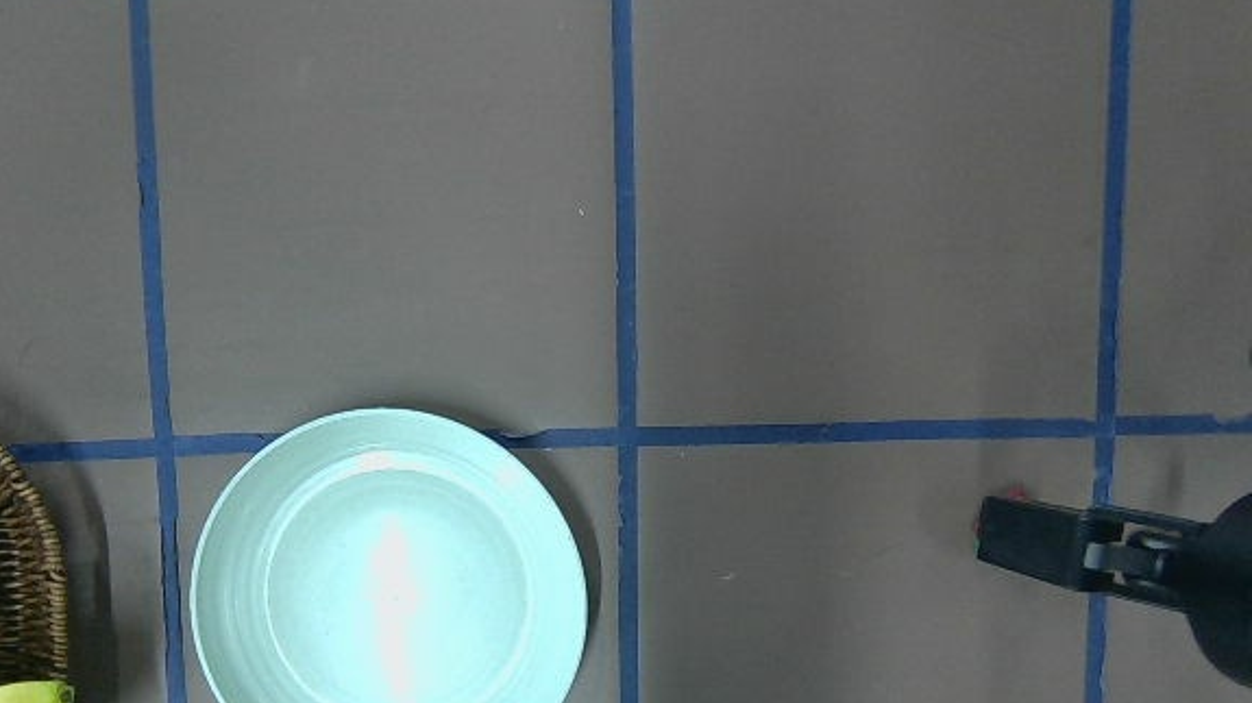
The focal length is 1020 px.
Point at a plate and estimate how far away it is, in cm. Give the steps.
Position in the image: (388, 573)
Edges: (212, 515), (566, 687)
Apparent span = √((566 − 212)² + (687 − 515)²) = 394 px
Physical span ≈ 19.7 cm
Distance from the camera = focal length × physical span / apparent span = 1020 × 19.7 / 394 = 51.0 cm
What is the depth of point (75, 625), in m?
0.535
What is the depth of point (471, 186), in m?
0.505
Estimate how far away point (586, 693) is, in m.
0.531
